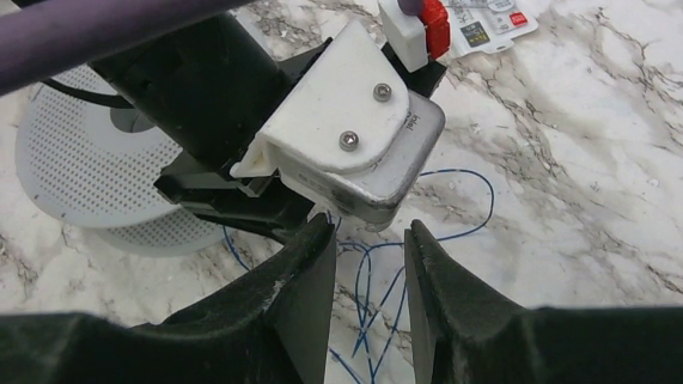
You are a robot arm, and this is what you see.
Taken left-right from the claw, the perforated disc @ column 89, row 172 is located 199 millimetres left.
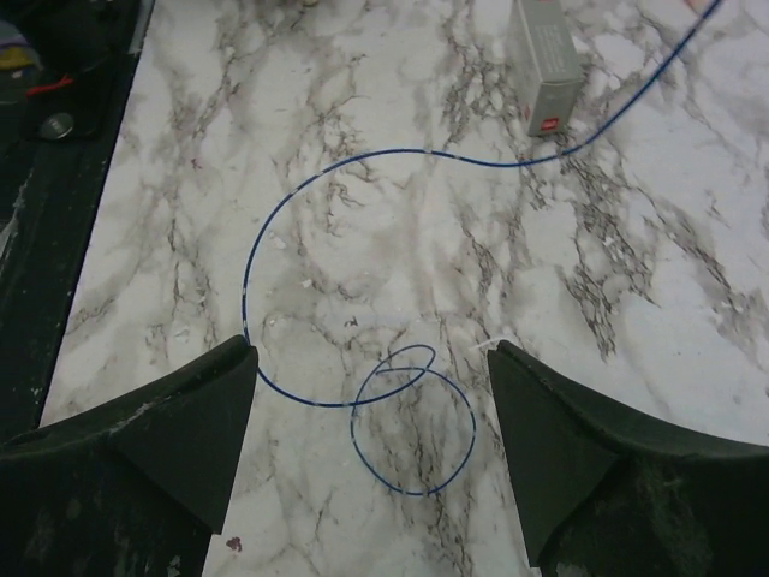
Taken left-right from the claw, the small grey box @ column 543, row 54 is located 124 millimetres right.
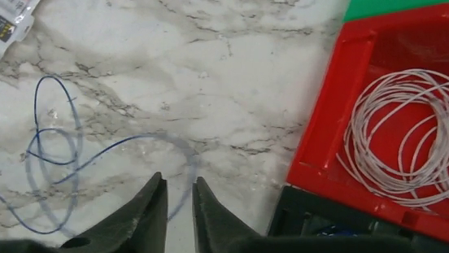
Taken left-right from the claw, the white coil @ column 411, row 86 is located 165 millimetres right.
